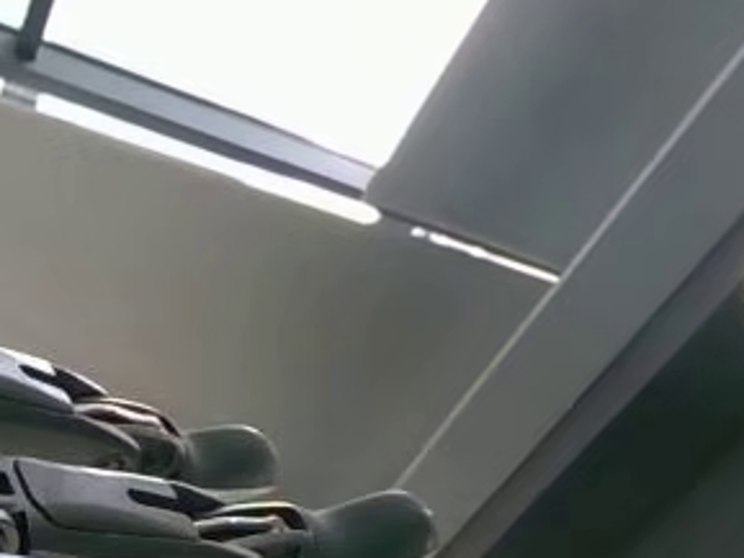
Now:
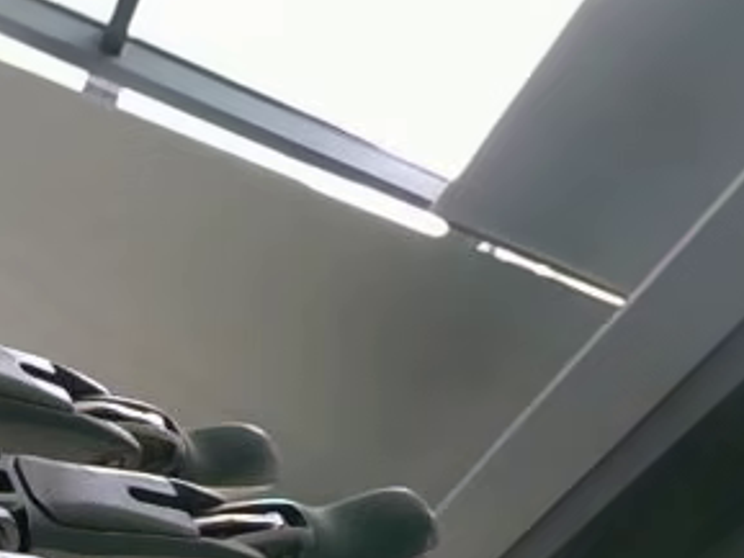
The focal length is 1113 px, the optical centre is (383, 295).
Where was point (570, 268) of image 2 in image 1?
[503, 249]
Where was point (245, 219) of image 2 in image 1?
[175, 219]
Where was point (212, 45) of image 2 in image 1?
[136, 45]
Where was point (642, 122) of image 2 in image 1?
[565, 98]
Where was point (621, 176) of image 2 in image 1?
[548, 153]
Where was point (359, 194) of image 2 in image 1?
[288, 186]
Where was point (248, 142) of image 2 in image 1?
[173, 140]
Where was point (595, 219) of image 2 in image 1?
[525, 198]
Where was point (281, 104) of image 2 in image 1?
[204, 100]
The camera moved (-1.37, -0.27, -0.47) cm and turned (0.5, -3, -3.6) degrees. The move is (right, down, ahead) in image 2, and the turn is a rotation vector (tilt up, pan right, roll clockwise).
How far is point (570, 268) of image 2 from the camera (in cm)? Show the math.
Match in image 1: (503, 249)
Lens distortion: small
With the camera's turn undone = (503, 249) rotated by (-0.5, 3, 3.6) degrees = (565, 268)
Parallax in x = 565 - 570 = -5 px, too small to triangulate
Depth by eye ≈ 359.8 cm
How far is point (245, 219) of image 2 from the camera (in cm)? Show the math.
Match in image 1: (175, 219)
Lens distortion: small
With the camera's turn undone = (175, 219) rotated by (-0.5, 3, 3.6) degrees = (240, 218)
Parallax in x = 240 - 245 = -5 px, too small to triangulate
Depth by eye ≈ 350.2 cm
